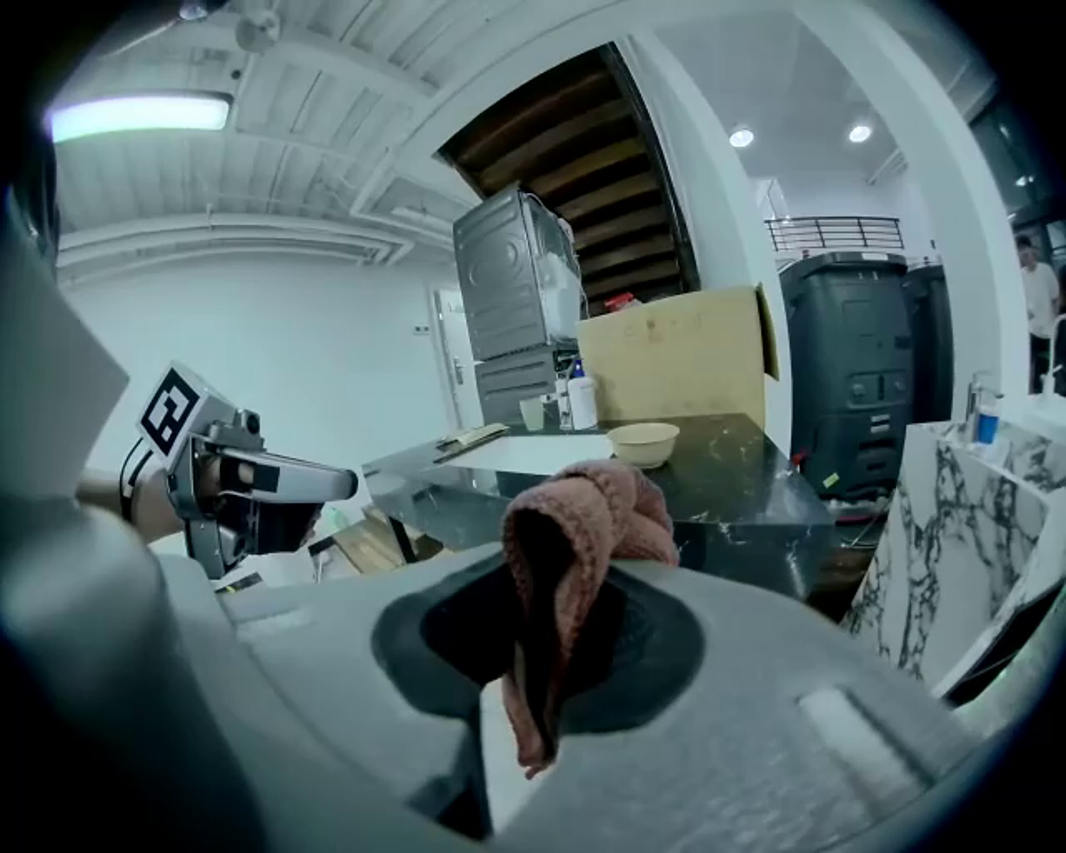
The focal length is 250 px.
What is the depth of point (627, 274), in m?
2.20
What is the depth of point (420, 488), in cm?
50.5
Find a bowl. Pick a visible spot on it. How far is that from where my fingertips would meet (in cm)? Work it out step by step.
Where the fingertips would meet: pixel (522, 541), depth ~ 10.7 cm
Bowl: pixel (645, 445), depth ~ 35.6 cm
Ahead = object depth - fingertip depth = 35.6 - 10.7 = 24.9 cm
Right of the fingertips ~ 16.5 cm
Down from the fingertips ~ -1.9 cm
Straight-line distance = sqrt(ahead**2 + right**2 + down**2) = sqrt(24.9**2 + 16.5**2 + (-1.9)**2) = 29.9 cm
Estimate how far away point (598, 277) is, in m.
2.32
